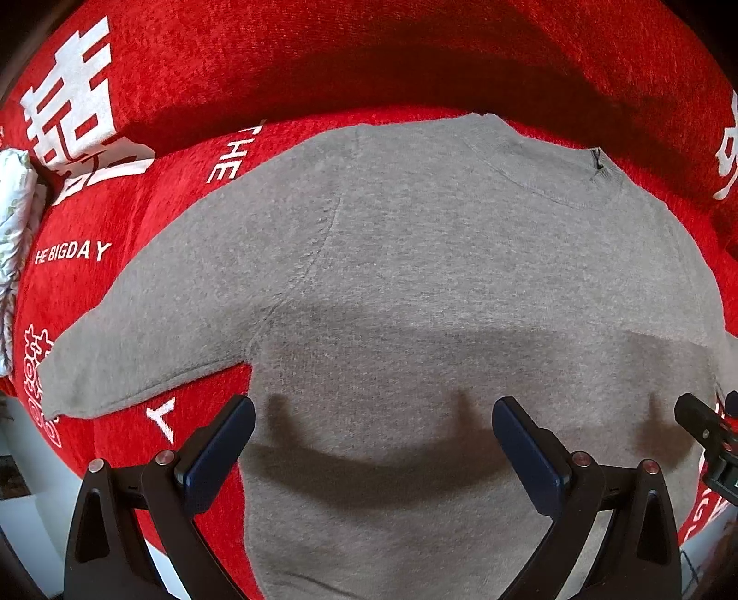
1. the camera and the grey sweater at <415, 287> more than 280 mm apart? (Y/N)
N
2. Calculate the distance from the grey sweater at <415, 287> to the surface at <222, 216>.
~116 mm
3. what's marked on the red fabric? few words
White lettering and Chinese characters
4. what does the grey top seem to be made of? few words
Soft knitted fabric
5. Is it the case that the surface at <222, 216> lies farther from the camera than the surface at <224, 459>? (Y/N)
Y
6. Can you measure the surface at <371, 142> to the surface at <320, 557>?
~239 mm
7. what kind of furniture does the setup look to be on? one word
Bed
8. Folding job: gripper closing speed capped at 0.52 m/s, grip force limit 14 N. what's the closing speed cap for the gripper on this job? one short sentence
The gripper closing speed is capped at 0.52 m/s.
